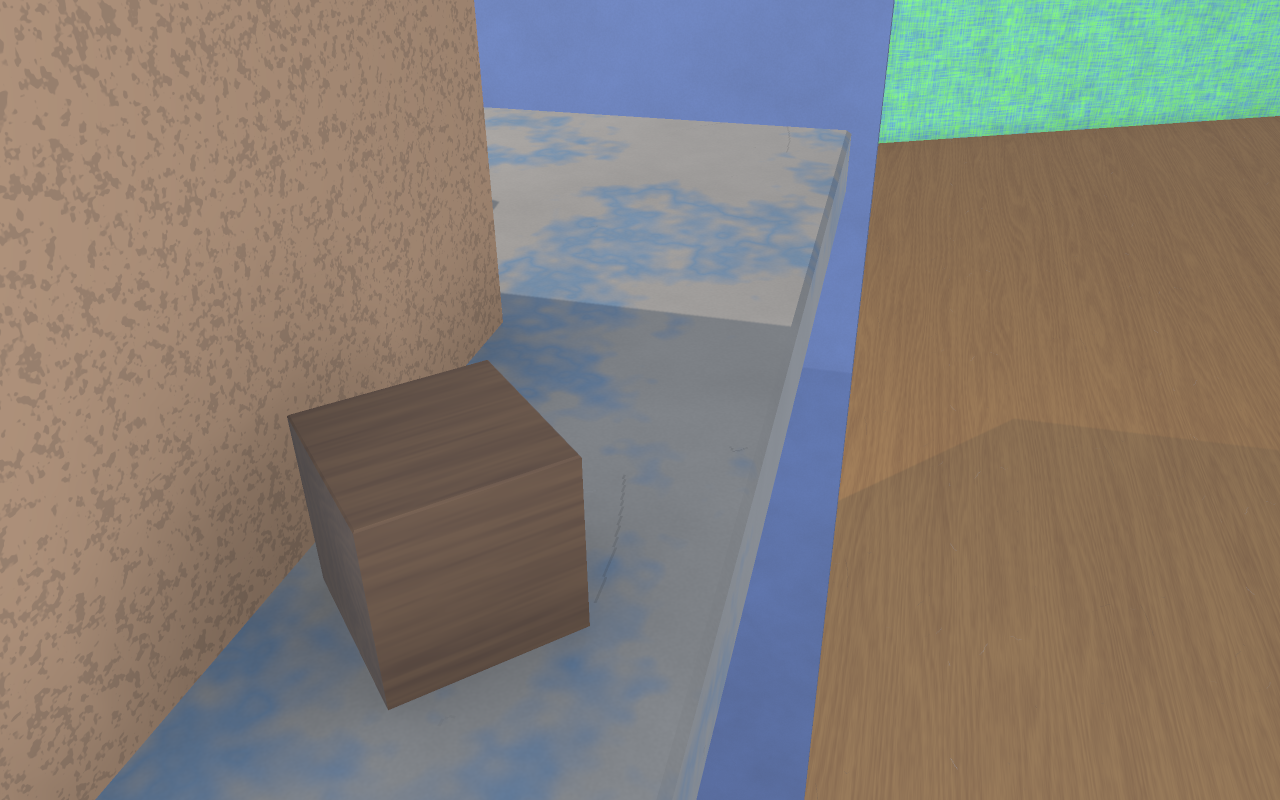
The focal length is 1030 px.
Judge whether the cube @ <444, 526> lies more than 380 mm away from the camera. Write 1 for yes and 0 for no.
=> 0
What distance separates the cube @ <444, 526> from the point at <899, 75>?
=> 2734 mm
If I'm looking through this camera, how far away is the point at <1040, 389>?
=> 1651 mm
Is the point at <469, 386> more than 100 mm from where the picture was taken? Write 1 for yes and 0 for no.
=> 1
